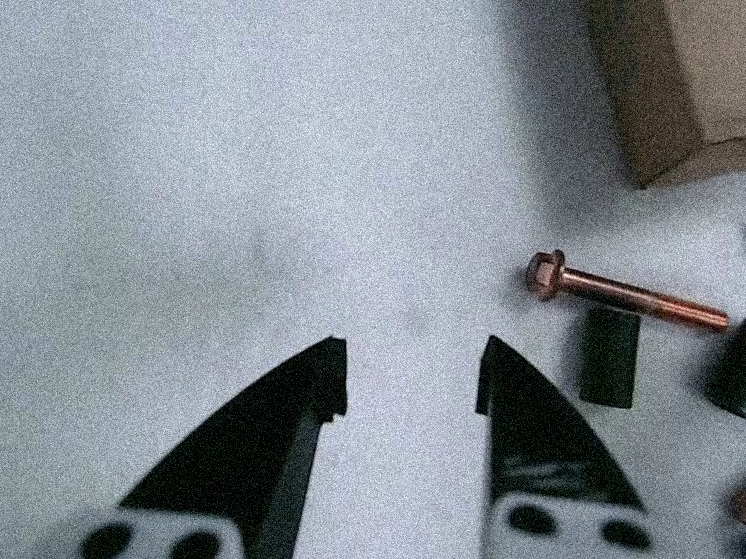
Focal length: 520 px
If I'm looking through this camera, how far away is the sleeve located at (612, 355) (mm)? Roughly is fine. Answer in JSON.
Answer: {"value_mm": 188}
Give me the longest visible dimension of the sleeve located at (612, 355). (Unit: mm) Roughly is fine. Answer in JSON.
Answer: {"value_mm": 34}
